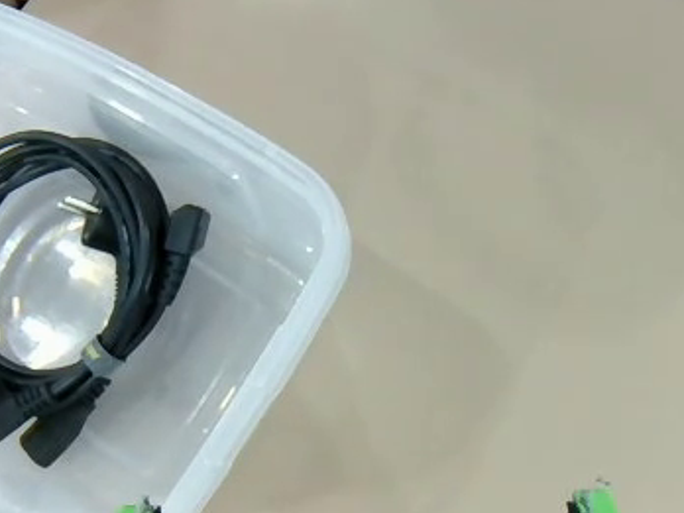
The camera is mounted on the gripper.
Quick one: depth of the spot at pixel [52, 437]? No need to be exact. Say it as you would aloud.
Answer:
Three hundred forty-six millimetres
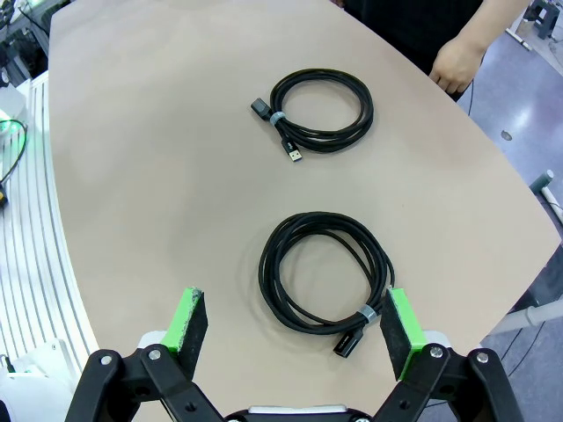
Quick one: depth of the spot at pixel [436, 202]? No need to be exact. Say it as you would aloud.
Answer:
Three hundred sixty-two millimetres
